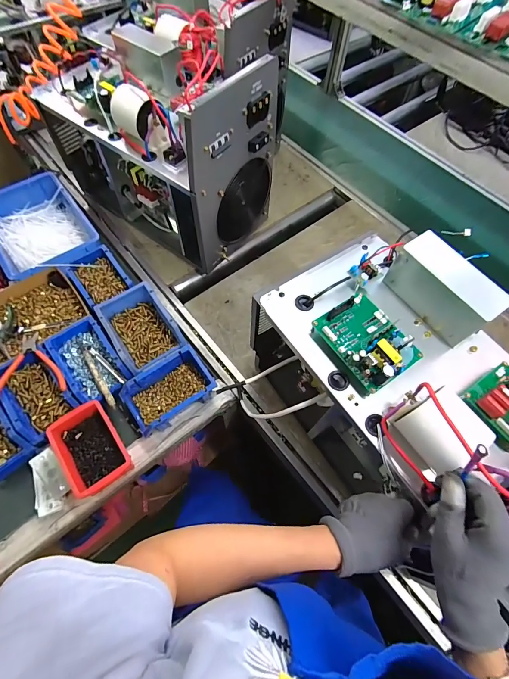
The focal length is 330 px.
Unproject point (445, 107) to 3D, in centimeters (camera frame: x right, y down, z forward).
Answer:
(71.6, -87.1, 123.3)

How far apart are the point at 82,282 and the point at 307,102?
1097mm

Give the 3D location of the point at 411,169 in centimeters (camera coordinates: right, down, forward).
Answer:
(54.1, -58.4, 113.0)

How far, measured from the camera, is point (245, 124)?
614mm

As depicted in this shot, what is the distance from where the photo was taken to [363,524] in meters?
0.380

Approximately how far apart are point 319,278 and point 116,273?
47.4 cm

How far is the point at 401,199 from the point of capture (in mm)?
995

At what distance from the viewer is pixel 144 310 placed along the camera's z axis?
0.723 m

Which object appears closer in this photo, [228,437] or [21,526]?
[21,526]

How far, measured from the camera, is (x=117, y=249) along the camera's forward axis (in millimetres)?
883

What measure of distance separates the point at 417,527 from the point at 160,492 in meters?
0.716

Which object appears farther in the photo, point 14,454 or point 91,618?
point 14,454

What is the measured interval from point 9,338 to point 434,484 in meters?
0.792

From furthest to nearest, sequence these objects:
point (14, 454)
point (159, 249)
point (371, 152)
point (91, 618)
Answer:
point (371, 152)
point (159, 249)
point (14, 454)
point (91, 618)

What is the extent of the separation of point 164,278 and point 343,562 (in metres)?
0.699

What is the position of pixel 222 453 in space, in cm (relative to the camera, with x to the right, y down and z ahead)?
(-10.5, 37.6, 108.2)

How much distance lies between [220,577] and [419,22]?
39.05 inches

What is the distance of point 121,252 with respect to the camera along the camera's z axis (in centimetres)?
87.6

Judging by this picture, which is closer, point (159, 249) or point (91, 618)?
point (91, 618)

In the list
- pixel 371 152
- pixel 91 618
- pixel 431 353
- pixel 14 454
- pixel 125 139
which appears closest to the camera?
pixel 91 618

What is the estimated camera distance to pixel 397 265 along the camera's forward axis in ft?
1.663

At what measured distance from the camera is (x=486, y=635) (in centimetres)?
29.7

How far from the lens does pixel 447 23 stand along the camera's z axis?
626mm
